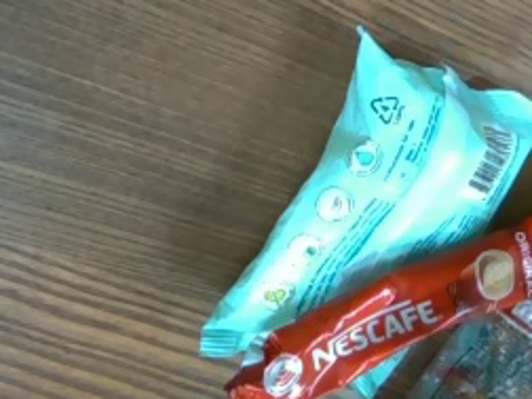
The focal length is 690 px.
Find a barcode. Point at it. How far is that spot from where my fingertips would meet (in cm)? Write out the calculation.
Where the fingertips would meet: pixel (293, 366), depth ~ 9.5 cm
Barcode: pixel (499, 140), depth ~ 24.1 cm
Forward = object depth - fingertip depth = 24.1 - 9.5 = 14.6 cm
Right of the fingertips ~ 7.1 cm
Down from the fingertips ~ -2.8 cm
Distance = sqrt(forward**2 + right**2 + down**2) = sqrt(14.6**2 + 7.1**2 + (-2.8)**2) = 16.5 cm
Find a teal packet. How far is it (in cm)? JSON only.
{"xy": [433, 140], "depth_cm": 22.6}
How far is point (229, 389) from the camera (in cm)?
23.2
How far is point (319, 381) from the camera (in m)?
0.232
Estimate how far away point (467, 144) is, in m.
0.232
